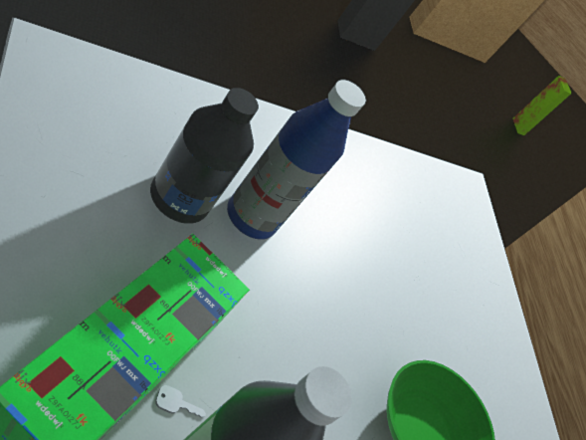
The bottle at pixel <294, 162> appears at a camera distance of 66.6 centimetres.
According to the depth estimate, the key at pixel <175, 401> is 60.1 centimetres from the camera.
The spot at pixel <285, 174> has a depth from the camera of 67.9 centimetres.
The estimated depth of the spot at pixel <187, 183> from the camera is 67.2 centimetres.
